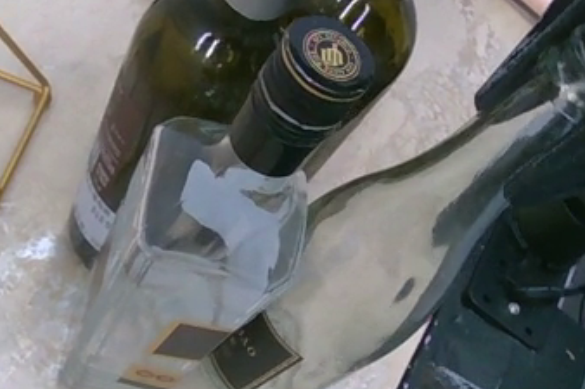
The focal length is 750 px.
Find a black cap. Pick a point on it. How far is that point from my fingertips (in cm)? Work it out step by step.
Where the fingertips would meet: at (196, 381), depth: about 14.8 cm
Black cap: at (314, 80), depth: about 20.7 cm
Ahead = object depth - fingertip depth = 20.7 - 14.8 = 5.9 cm
Right of the fingertips: about 3.0 cm
Down from the fingertips: about -7.4 cm
Total distance = sqrt(ahead^2 + right^2 + down^2) = sqrt(5.9^2 + 3.0^2 + (-7.4)^2) = 9.9 cm
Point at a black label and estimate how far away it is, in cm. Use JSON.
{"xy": [253, 355], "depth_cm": 39.5}
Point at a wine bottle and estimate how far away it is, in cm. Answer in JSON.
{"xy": [201, 44], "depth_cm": 29.5}
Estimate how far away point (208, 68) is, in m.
0.30
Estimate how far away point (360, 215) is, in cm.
31.4
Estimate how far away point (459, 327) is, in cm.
54.1
